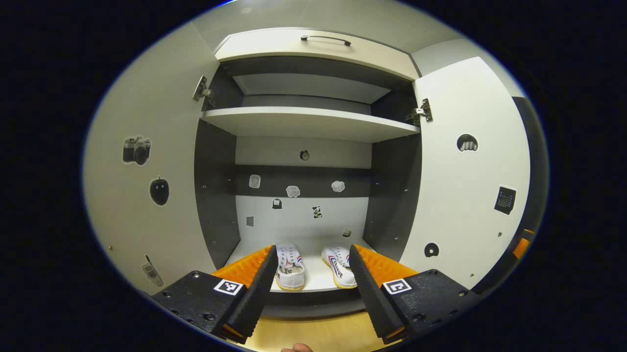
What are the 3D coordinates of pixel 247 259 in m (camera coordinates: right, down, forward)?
(-0.058, 0.081, 0.112)

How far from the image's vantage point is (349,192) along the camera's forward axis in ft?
1.80

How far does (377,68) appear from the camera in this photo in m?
0.26

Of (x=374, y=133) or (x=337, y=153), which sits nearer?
(x=374, y=133)

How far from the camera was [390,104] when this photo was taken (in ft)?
1.31

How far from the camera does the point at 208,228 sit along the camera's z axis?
0.30 meters

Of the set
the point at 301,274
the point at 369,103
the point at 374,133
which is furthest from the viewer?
the point at 369,103

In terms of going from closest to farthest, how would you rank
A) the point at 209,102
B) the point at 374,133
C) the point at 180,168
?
the point at 180,168 < the point at 209,102 < the point at 374,133

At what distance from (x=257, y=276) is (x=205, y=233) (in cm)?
29.3

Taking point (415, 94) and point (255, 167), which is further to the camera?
point (255, 167)

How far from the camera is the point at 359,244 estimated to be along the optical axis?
0.54 m

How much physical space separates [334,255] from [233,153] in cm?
48.3

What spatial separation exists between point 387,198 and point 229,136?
53.5 centimetres

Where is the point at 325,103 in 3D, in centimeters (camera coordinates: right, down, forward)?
(4.5, -30.5, 50.2)

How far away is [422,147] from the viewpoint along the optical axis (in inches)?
11.41

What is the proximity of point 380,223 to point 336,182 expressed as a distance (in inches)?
8.70

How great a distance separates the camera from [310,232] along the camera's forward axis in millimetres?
550

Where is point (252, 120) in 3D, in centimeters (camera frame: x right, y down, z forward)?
(-13.4, -14.5, 30.3)

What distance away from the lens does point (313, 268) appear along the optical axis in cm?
40.3

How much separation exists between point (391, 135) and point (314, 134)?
22.5 centimetres

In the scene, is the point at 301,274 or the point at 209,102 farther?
the point at 301,274

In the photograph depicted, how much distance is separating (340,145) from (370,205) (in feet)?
0.88

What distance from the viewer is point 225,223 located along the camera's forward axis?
406mm
